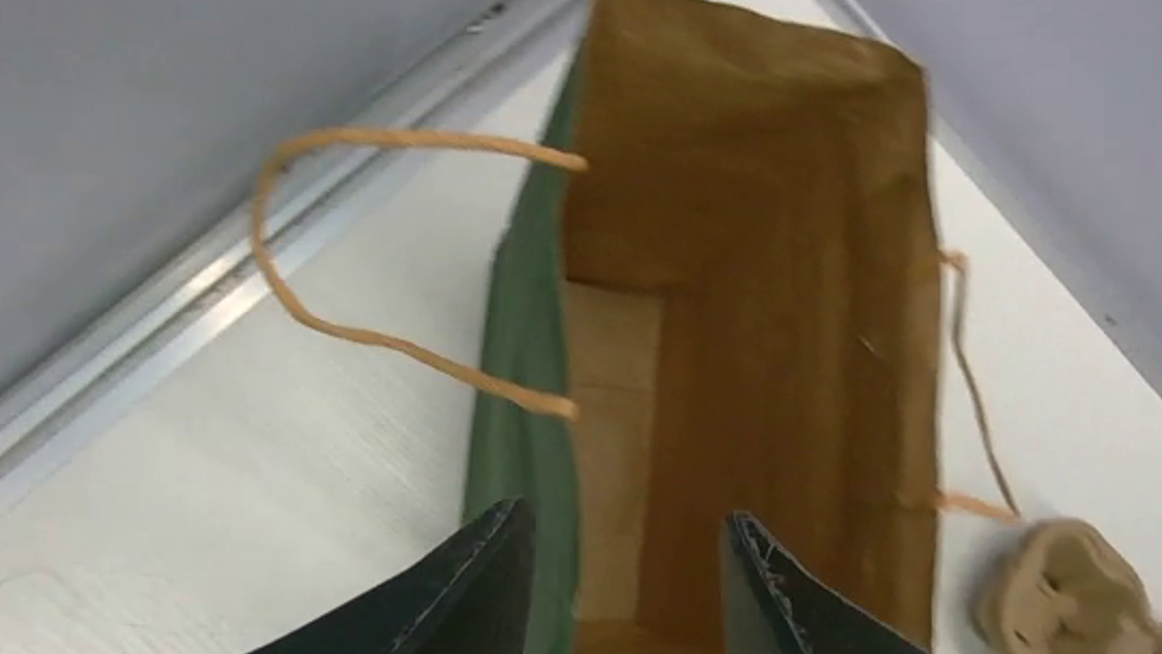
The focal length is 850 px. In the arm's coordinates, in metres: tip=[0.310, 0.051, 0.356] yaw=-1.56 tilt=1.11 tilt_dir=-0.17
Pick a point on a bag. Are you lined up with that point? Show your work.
Bag: at (762, 267)
Spot straight below the gripper: (437, 568)
Error right in the picture ~ 0.123 m
Error up in the picture ~ 0.137 m
Picture right, in the arm's axes = (cos(yaw), sin(yaw)) = (cos(-1.56), sin(-1.56)) = (0.011, -1.000)
Picture up, in the arm's axes = (-sin(yaw), cos(yaw)) = (1.000, 0.011)
Move = error right * picture right + error up * picture up = 0.123 * (0.011, -1.000) + 0.137 * (1.000, 0.011) = (0.138, -0.121) m
New position = tip + move = (0.310, 0.051) + (0.138, -0.121) = (0.448, -0.070) m
Distance to move = sqrt(0.138**2 + (-0.121)**2) = 0.184 m
Lined up (within 0.02 m)? 0.184 >= 0.02, so no
